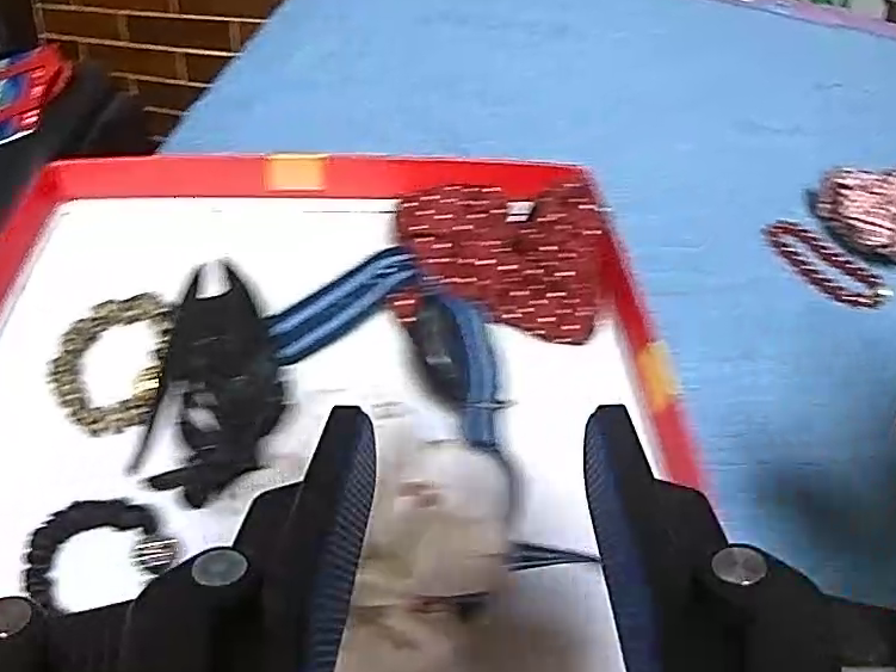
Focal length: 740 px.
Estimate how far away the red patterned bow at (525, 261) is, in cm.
30.1
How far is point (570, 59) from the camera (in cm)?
52.8
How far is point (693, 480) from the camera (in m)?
0.215
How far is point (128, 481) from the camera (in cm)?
21.3
